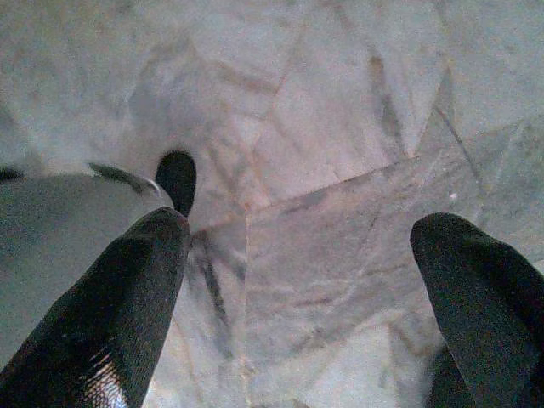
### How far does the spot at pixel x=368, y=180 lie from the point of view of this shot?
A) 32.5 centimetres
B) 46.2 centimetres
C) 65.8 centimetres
C) 65.8 centimetres

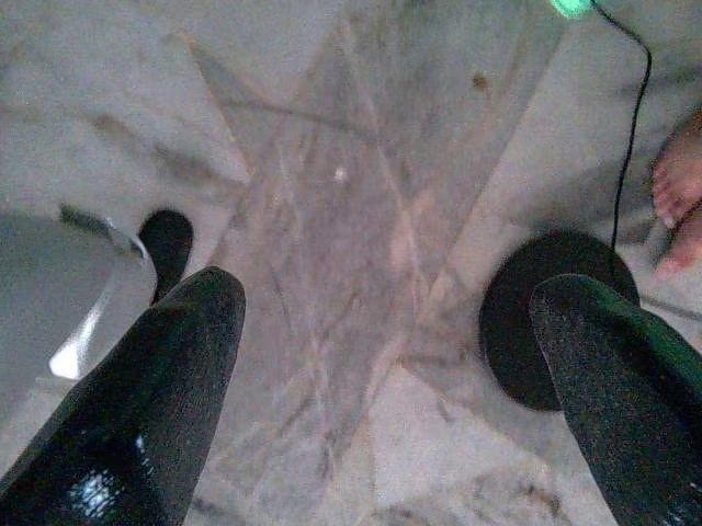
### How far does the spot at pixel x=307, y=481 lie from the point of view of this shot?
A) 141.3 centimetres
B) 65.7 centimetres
B) 65.7 centimetres

